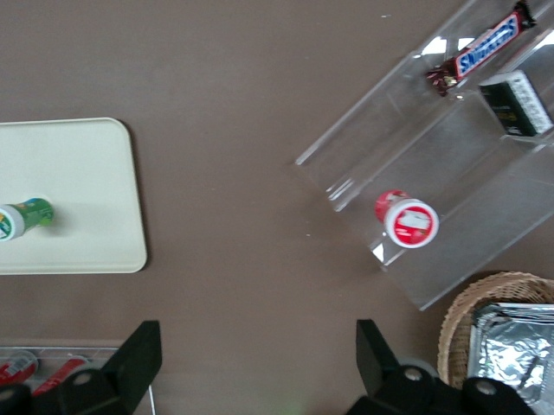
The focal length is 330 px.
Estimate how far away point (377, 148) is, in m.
0.518
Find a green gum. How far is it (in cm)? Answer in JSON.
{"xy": [24, 216], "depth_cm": 51.8}
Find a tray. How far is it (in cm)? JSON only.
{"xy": [82, 173], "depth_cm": 55.7}
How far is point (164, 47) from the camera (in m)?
0.505
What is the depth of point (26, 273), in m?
0.607
